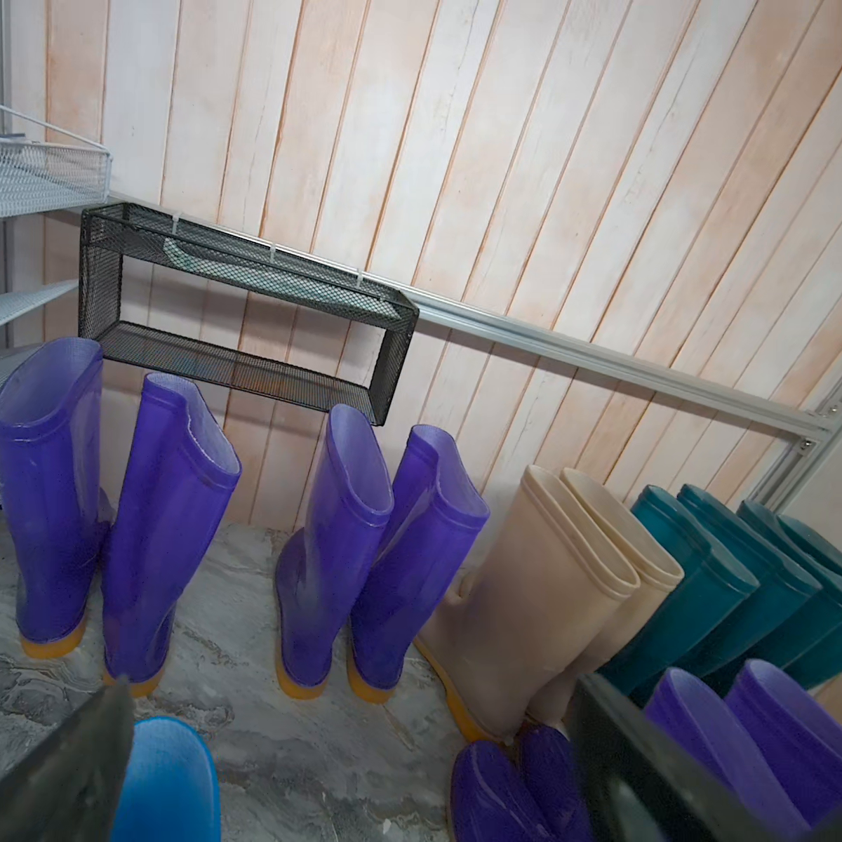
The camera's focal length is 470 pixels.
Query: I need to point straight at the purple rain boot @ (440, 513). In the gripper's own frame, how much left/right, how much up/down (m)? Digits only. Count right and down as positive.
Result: [0.08, 0.15]
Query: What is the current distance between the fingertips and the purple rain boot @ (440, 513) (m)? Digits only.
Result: 0.32
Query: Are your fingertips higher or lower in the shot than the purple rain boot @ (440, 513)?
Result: lower
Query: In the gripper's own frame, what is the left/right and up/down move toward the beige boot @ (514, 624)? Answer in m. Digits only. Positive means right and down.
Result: [0.16, 0.28]
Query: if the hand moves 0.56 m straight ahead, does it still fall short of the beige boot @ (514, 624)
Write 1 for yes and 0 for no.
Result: 0
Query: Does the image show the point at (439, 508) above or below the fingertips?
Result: above
